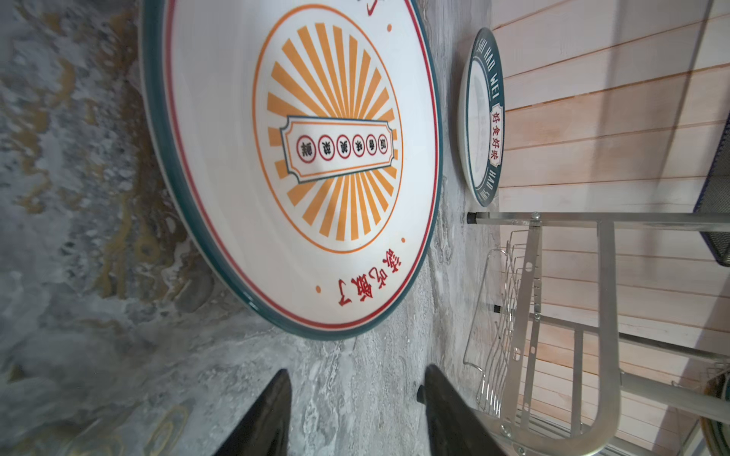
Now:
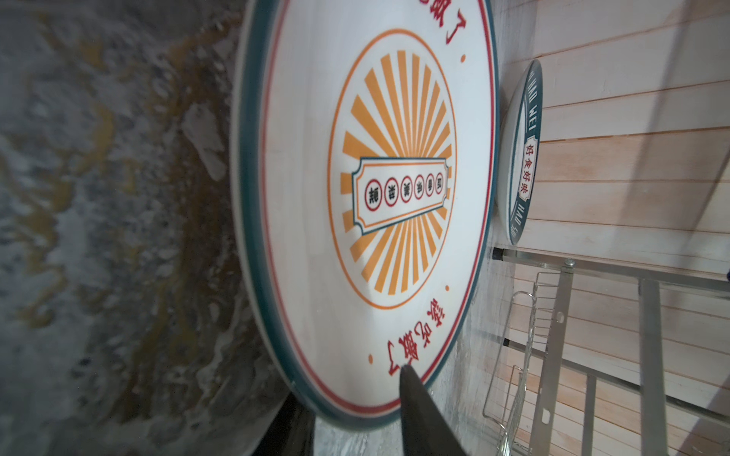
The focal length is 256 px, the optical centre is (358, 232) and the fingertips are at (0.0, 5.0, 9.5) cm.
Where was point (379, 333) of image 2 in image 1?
[328, 271]
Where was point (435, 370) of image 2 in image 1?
[390, 306]
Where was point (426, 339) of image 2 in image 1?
[381, 282]
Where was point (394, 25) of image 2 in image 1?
[308, 2]
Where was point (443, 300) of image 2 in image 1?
[399, 250]
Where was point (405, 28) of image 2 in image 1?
[320, 3]
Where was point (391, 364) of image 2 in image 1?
[341, 297]
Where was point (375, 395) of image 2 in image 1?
[324, 316]
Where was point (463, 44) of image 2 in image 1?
[386, 14]
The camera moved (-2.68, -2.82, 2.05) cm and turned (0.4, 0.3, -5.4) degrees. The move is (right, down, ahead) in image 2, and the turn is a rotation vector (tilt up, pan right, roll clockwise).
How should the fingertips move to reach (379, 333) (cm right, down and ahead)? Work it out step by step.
Match in image 1: (328, 271)
Lens distortion: small
With the camera's turn undone = (328, 271) rotated by (-0.4, -0.3, 5.4) degrees = (323, 270)
Disparity in y = 270 − 333 = -63 px
Pixels from centre = 270 − 232 = 38 px
Depth = (focal length × move down − pixels from centre × move ahead) ÷ disparity = (256 × (-2.82) − 38 × 2.05) ÷ (-63) = (-721.92 − 77.9) ÷ (-63) = -799.82 ÷ (-63) = 12.7 cm
Right of the camera ≈ 1.0 cm
Down from the camera ≈ 4.7 cm
Offset = (right, down, depth) − fingertips = (1.0, 4.7, 12.7) − (0.0, 5.0, 9.5) = (1.0, -0.3, 3.2) cm
Between the fingers? no
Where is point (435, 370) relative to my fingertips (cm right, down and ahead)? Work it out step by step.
Match in image 1: (390, 306)
Lens distortion: small
With the camera's turn undone = (390, 306) rotated by (-0.4, -0.3, 5.4) degrees = (382, 311)
Disparity in y = 311 − 370 = -59 px
Pixels from centre = 311 − 232 = 79 px
Depth = (focal length × move down − pixels from centre × move ahead) ÷ disparity = (256 × (-2.82) − 79 × 2.05) ÷ (-59) = (-721.92 − 161.95) ÷ (-59) = -883.87 ÷ (-59) = 15.0 cm
Right of the camera ≈ 4.5 cm
Down from the camera ≈ 7.6 cm
Offset = (right, down, depth) − fingertips = (4.5, 7.6, 15.0) − (0.0, 5.0, 9.5) = (4.5, 2.6, 5.5) cm
Between the fingers? no
